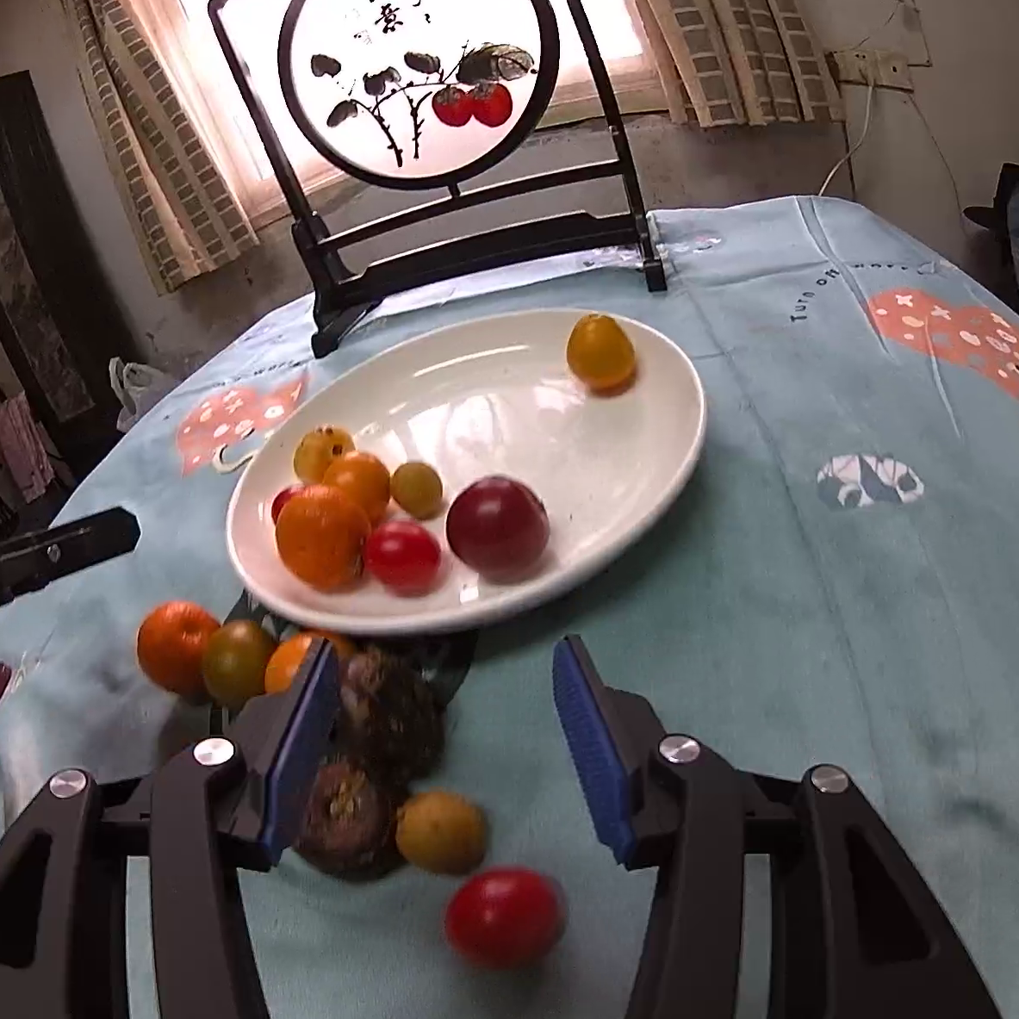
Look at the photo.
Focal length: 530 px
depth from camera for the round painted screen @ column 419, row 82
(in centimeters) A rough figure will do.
It's 38 cm away.

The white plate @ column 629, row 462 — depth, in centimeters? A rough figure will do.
Around 24 cm.

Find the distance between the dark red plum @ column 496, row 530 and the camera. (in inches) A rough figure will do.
Maybe 8 in.

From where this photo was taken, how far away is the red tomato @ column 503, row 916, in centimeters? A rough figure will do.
It's about 10 cm away.

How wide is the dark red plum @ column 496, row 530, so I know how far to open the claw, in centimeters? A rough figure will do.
I'd put it at 4 cm.

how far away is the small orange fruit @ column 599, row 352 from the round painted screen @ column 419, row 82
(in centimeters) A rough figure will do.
I get 36 cm.

